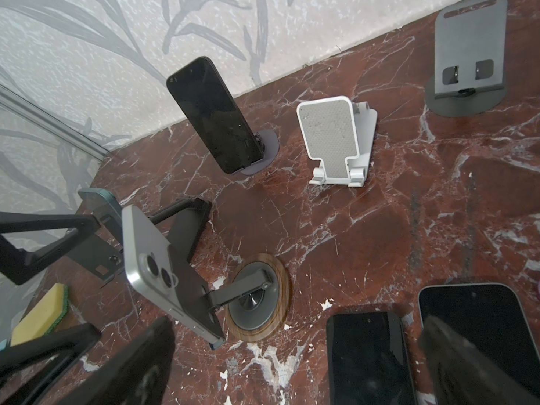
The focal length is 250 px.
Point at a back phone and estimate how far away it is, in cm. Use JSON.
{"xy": [197, 87], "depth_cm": 32.2}
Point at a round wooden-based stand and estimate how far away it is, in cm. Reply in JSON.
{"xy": [255, 315], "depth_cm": 28.1}
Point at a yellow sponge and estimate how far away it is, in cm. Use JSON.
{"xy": [47, 314], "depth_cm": 46.0}
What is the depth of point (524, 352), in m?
0.18
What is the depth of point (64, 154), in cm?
72.2
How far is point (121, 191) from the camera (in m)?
0.59
